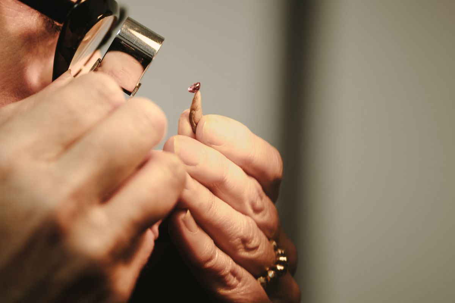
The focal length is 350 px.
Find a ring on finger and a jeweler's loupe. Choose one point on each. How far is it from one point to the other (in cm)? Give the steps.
Ring on finger: pixel (275, 268), depth ≈ 15.3 cm
Jeweler's loupe: pixel (130, 55), depth ≈ 11.9 cm
Gap across the image ≈ 10.1 cm
Depth gap = 15.3 - 11.9 = 3.4 cm
Distance = √(gap across the image² + depth gap²) = √(10.1² + 3.4²) = 10.7 cm
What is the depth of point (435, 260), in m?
0.200
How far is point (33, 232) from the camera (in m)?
0.080
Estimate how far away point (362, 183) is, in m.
0.204
